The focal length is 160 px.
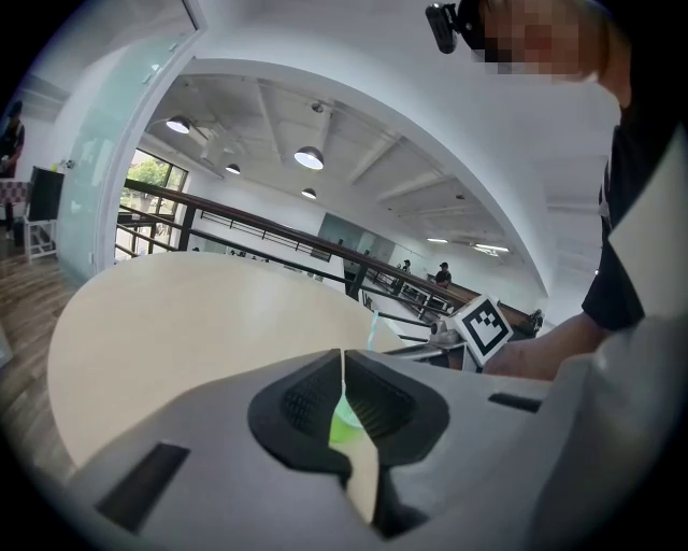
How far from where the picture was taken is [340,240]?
7.21 meters

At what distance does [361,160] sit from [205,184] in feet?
21.73

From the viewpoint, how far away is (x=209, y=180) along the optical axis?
527.3 cm

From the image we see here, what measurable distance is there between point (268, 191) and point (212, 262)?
23.249ft

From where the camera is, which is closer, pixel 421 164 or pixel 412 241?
pixel 421 164

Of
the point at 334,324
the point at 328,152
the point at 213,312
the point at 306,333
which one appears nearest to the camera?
the point at 213,312

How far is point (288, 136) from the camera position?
12.698 feet

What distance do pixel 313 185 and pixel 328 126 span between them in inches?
129.71

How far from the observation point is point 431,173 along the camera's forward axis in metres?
3.64

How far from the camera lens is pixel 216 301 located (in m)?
0.40

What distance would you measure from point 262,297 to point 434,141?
172.0 cm

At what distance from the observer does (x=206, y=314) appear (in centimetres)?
33.2

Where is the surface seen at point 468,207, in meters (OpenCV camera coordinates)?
(3.766, -2.018, 4.025)

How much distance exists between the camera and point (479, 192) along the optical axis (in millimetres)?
1384

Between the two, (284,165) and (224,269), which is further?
(284,165)

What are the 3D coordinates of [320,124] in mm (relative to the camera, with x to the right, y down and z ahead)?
(-572, -3663, 3124)

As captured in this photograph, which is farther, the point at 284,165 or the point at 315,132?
the point at 284,165

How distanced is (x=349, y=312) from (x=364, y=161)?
518.5cm

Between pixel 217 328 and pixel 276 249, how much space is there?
22.498 feet

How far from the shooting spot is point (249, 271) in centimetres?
71.0

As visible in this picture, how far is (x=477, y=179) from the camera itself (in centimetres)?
122.7

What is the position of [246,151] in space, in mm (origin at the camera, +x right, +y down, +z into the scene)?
(-3874, -4865, 4957)

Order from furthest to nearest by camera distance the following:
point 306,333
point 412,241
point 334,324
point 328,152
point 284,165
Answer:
point 412,241 → point 284,165 → point 328,152 → point 334,324 → point 306,333
